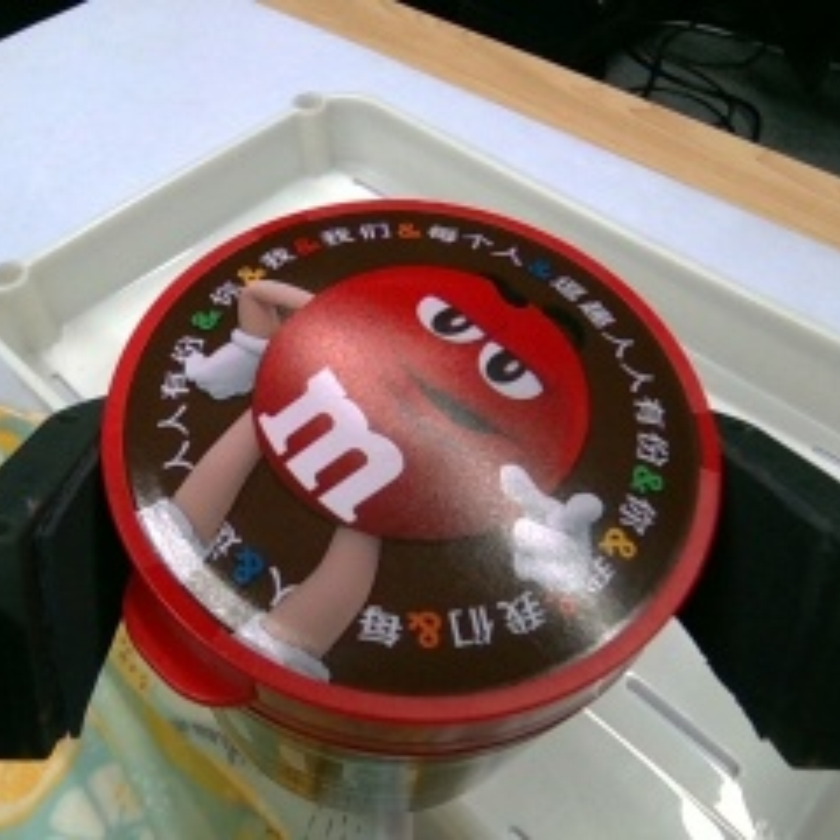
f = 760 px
**Question:** I need the width of the candy tub near (407, 474). In cm, please.
**Answer:** 6.5

**Question:** how far apart the candy tub near (407, 474) and the tray near (810, 404)
In cm, please.
**Answer:** 25.4

**Question:** What's the distance from my viewpoint to the tray near (810, 404), in cm?
**Answer:** 27.1

**Question:** Compute the depth of the candy tub near (407, 474) in camera coordinates. In cm, please.
**Answer:** 7.9

